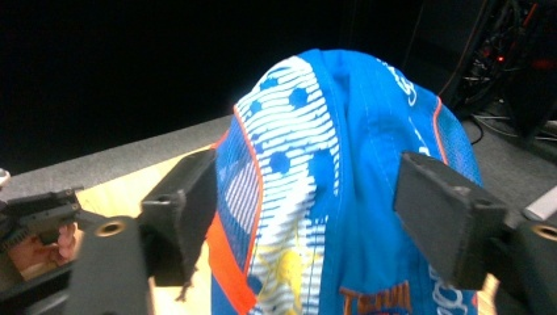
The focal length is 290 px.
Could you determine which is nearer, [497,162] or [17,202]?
[17,202]

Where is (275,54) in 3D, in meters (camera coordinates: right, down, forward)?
(-0.013, -0.510, 1.415)

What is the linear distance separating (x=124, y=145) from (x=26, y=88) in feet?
1.48

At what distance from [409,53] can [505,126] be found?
0.84m

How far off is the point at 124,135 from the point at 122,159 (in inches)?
5.13

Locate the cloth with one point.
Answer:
[309,183]

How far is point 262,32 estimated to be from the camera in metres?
1.32

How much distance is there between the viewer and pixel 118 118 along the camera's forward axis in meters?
1.32

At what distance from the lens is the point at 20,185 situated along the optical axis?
1.28 meters

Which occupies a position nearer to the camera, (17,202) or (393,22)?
(17,202)

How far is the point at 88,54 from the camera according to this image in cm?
108.7

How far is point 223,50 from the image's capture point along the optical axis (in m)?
1.31

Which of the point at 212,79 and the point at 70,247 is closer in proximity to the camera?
the point at 70,247

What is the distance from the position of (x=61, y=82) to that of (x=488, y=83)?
2069mm

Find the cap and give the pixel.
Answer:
(329,163)

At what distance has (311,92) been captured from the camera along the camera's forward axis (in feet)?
0.46

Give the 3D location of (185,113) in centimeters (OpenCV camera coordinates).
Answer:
(-47.0, -22.3, 145.8)

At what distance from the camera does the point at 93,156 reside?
1.45m

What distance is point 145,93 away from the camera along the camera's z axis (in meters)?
1.29
